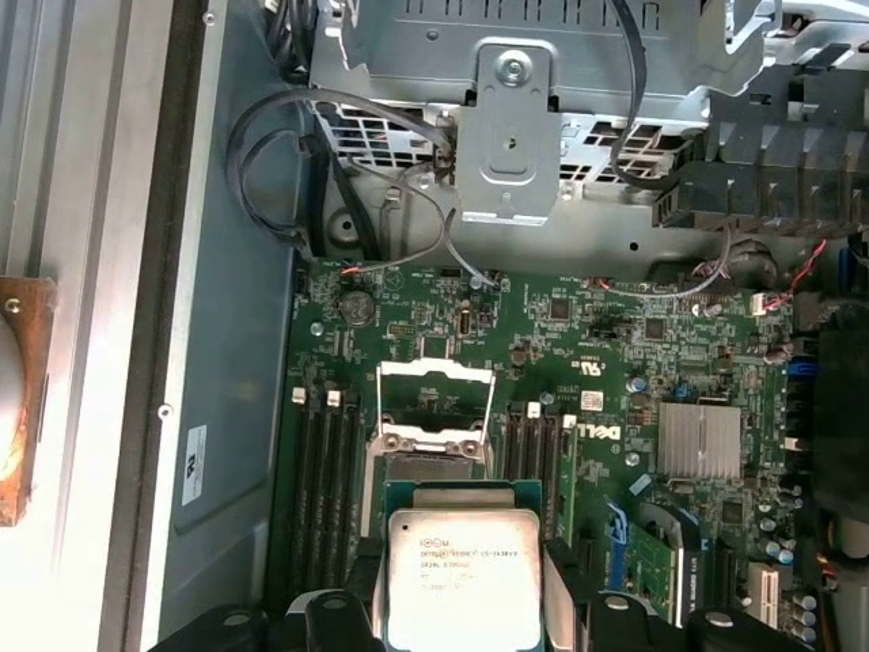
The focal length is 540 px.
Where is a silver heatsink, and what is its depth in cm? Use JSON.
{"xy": [698, 442], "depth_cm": 31.1}
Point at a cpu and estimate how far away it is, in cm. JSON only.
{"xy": [462, 577], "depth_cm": 14.6}
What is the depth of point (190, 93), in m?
0.184
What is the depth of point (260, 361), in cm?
28.6
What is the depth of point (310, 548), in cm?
31.6
